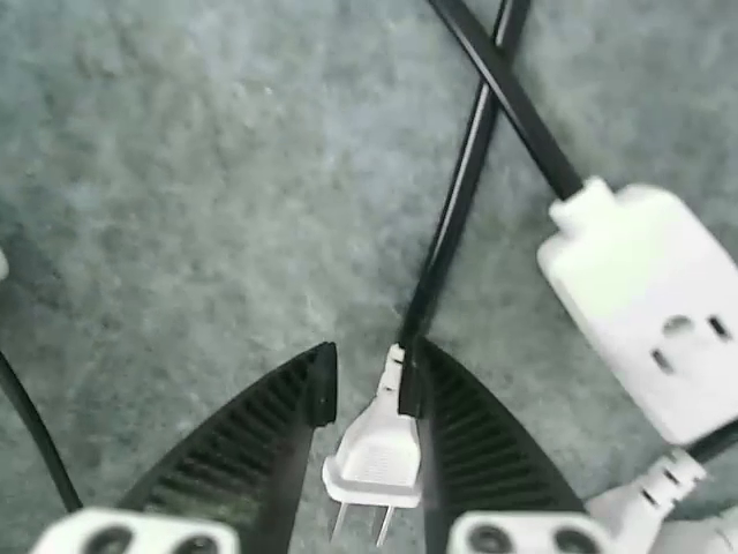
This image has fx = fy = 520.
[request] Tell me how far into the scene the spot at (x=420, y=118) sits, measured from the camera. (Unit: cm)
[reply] The camera is 10 centimeters from the spot at (x=420, y=118).
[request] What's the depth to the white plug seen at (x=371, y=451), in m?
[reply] The depth is 0.12 meters.
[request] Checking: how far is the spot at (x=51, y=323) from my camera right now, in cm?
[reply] I'd estimate 12 centimeters.
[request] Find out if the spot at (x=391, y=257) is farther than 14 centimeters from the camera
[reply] Nope
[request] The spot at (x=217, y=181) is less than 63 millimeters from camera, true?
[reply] Nope
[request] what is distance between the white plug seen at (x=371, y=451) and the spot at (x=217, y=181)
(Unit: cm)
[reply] Just about 7 centimeters.
